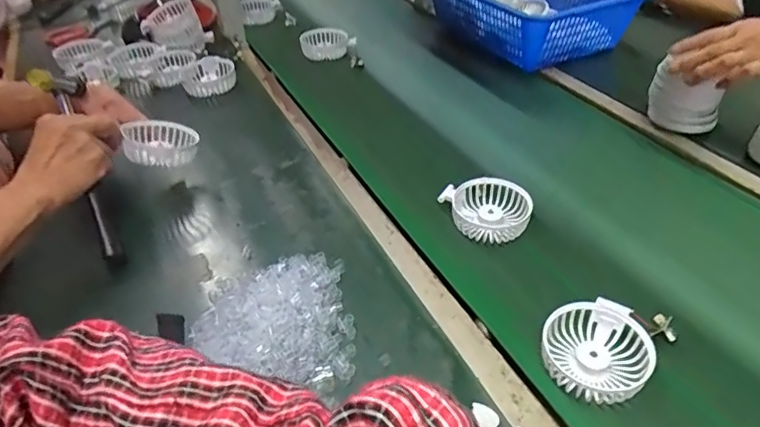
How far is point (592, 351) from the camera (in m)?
0.457
